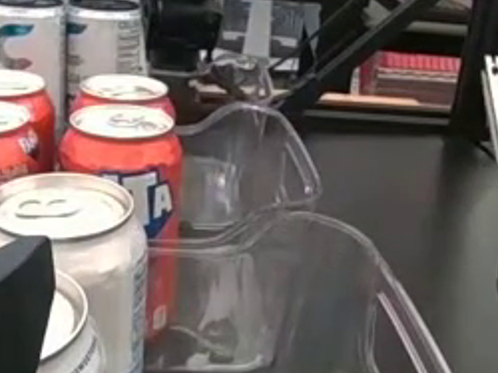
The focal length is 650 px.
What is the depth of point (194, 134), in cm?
48.5
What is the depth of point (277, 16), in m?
1.302
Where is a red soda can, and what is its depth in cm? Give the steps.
Location: (120, 88)
Edges: (80, 90), (167, 99)
Apparent size = √((167 - 80)² + (99 - 90)²) = 87 px
Real size ≈ 5.0 cm
Distance = focal length · real size / apparent size = 650 · 5.0 / 87 = 37.4 cm
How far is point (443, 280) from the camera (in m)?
0.454
